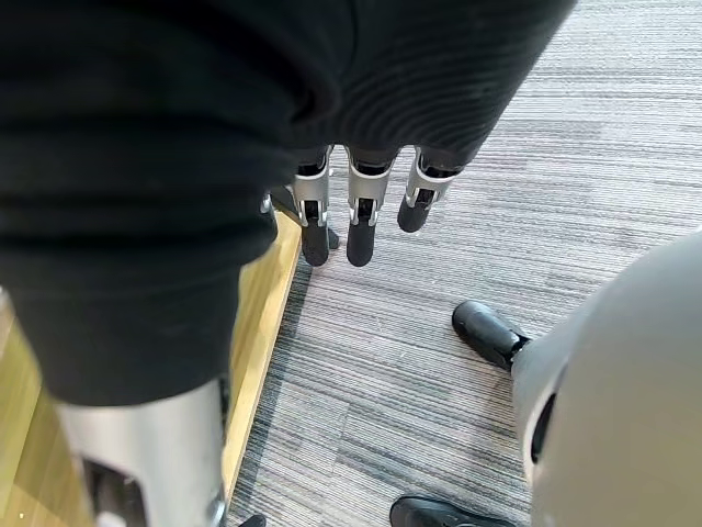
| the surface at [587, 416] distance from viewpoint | 5.7 inches |
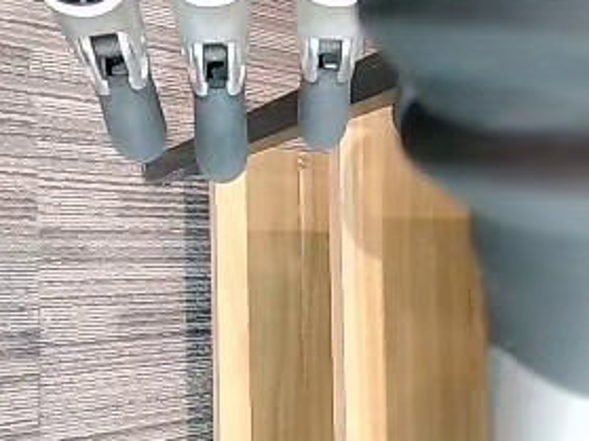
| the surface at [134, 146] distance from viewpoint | 6.7 inches |
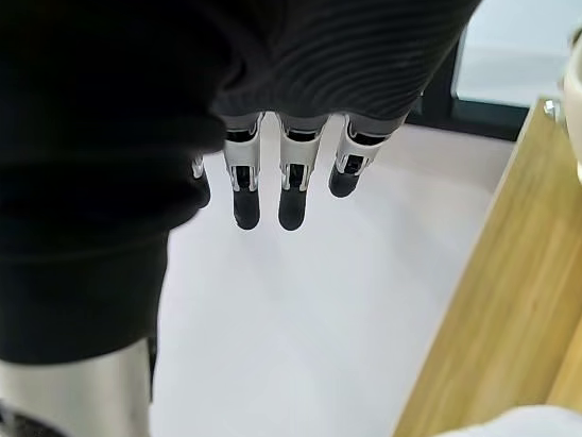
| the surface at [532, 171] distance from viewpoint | 9.3 inches |
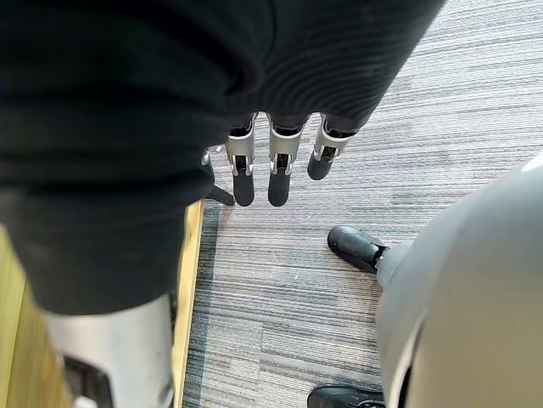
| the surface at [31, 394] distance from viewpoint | 11.4 inches |
